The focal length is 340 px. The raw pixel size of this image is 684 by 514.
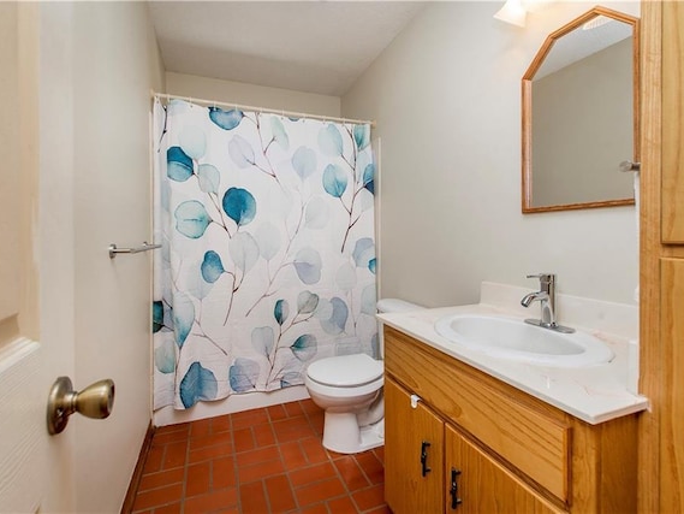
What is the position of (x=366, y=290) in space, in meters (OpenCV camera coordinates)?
(0.17, 0.24, 2.41)

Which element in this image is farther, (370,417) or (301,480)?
(370,417)

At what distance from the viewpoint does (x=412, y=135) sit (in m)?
1.96

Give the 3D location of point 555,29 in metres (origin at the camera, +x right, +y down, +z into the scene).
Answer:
(0.75, -0.80, 1.20)

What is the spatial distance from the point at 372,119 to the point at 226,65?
1.10 meters

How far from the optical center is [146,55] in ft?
5.78

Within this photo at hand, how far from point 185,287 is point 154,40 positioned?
1.47m

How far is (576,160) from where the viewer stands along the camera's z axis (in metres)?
1.17

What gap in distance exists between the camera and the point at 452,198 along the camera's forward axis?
167 cm

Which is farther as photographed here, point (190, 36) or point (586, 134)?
point (190, 36)

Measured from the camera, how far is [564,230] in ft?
3.91

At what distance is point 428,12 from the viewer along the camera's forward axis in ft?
5.90

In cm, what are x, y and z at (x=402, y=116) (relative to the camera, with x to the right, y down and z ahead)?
(36, -85, 205)

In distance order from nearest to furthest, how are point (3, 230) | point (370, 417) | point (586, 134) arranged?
point (3, 230)
point (586, 134)
point (370, 417)

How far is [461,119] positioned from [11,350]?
1718 millimetres

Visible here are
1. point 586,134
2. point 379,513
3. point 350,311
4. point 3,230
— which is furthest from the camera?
point 350,311

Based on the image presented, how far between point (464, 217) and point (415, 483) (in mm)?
1105

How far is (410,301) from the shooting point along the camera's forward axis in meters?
2.02

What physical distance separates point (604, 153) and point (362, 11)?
4.77ft

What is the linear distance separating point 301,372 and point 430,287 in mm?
1088

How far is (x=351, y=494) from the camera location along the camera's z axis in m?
1.48

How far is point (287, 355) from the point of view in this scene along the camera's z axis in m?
2.27

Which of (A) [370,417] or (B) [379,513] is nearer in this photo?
(B) [379,513]
